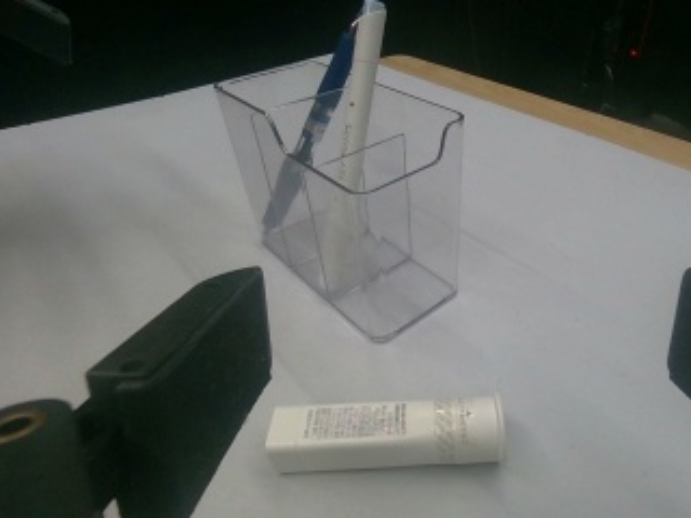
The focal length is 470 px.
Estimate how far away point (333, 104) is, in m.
0.254
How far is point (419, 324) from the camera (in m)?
0.245
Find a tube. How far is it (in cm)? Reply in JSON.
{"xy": [385, 430], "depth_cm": 17.3}
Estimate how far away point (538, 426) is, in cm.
19.7
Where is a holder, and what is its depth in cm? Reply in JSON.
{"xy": [391, 249], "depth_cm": 20.8}
